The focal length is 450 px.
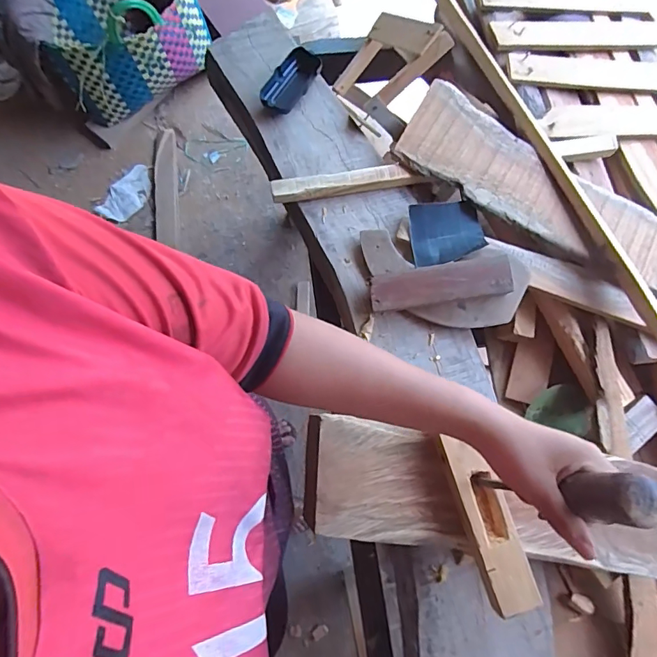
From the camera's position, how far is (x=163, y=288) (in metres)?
0.27

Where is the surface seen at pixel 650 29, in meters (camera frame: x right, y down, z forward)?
(0.572, -0.530, 0.779)

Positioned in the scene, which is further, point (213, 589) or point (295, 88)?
point (295, 88)

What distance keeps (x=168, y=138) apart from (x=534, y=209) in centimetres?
130.2

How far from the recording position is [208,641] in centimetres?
23.3

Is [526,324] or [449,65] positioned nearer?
[526,324]

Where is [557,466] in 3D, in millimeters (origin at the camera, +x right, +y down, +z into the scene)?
(165, 99, 322)

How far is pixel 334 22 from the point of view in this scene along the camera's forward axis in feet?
5.11

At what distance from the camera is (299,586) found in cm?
123.8

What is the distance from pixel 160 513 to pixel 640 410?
0.67 metres

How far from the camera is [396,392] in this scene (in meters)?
0.35

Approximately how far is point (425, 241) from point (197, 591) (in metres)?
0.51

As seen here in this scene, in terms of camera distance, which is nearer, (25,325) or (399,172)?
(25,325)

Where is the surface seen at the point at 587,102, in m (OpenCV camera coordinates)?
(0.422, -0.369, 0.719)

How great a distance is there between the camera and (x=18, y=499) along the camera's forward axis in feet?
0.55

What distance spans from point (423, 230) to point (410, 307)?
11.2 cm

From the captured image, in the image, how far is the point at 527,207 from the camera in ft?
2.01

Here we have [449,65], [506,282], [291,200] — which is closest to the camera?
[506,282]

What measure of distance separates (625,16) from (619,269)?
21.25 inches

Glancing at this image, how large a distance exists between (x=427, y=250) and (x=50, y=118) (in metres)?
1.45

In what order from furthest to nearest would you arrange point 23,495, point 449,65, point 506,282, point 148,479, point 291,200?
point 449,65 → point 291,200 → point 506,282 → point 148,479 → point 23,495

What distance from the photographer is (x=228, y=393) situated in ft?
0.92

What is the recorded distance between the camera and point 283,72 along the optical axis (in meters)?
0.68
